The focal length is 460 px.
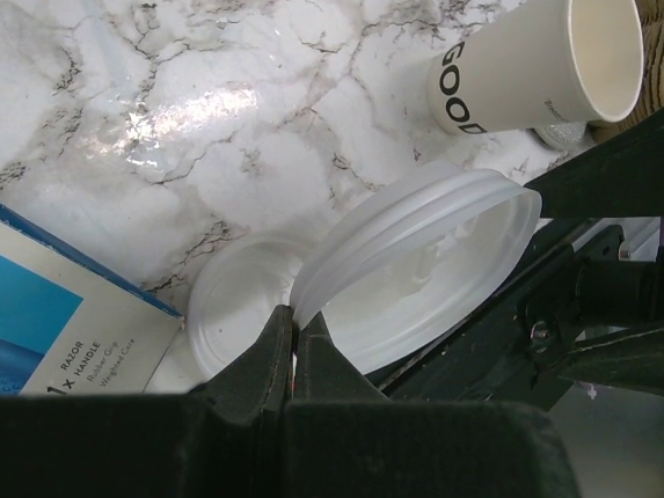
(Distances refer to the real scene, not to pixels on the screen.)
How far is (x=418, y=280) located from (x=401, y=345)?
27mm

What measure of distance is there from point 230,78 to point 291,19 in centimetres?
5.7

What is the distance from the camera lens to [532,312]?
1.315 ft

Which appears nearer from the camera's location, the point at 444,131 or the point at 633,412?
the point at 444,131

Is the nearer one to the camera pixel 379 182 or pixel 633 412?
pixel 379 182

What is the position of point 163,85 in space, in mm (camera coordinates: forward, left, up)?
(224, 83, 81)

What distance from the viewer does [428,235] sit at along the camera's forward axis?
0.123 m

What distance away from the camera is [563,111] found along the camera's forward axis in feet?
0.870

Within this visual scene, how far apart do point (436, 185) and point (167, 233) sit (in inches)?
5.84

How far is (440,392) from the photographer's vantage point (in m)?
0.345

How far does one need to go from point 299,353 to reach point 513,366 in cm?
34.6

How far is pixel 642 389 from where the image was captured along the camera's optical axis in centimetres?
12.4

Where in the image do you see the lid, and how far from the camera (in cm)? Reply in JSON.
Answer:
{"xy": [432, 255], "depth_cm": 16.5}

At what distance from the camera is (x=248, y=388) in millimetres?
81

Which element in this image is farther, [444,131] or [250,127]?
[444,131]

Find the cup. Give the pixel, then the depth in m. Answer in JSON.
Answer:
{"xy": [537, 58], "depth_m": 0.253}

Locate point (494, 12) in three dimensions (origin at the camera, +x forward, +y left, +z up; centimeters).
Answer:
(37.9, -13.3, 19.5)

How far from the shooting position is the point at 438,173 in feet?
0.432

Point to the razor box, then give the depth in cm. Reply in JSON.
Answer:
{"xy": [15, 324], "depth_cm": 16.2}

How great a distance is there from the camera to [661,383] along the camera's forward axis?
0.392ft
